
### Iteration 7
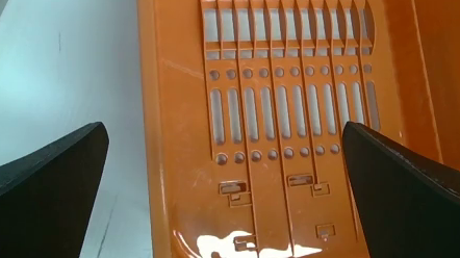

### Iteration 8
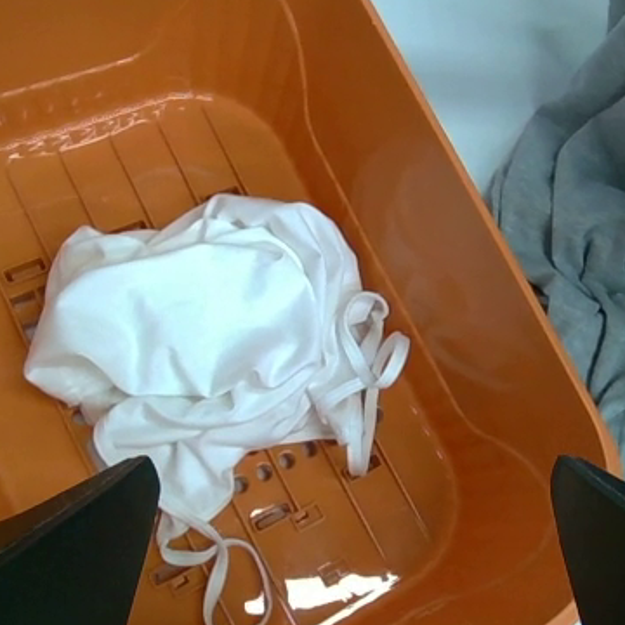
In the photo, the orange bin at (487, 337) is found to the right of the gripper.
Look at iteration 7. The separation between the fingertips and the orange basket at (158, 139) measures 6.7 cm.
